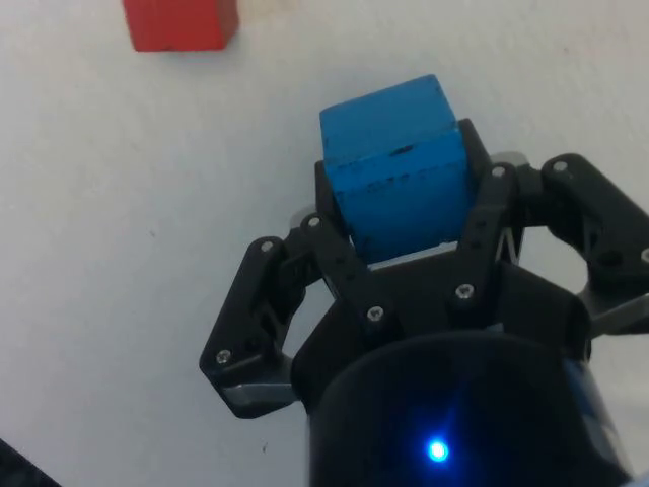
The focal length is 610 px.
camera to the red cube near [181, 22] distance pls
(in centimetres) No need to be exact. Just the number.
31
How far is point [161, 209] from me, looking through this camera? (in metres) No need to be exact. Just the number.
0.44
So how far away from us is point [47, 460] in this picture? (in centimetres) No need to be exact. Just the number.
62
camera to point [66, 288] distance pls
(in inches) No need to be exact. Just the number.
19
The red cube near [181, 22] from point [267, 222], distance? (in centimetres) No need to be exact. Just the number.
16
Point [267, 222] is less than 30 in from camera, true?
yes
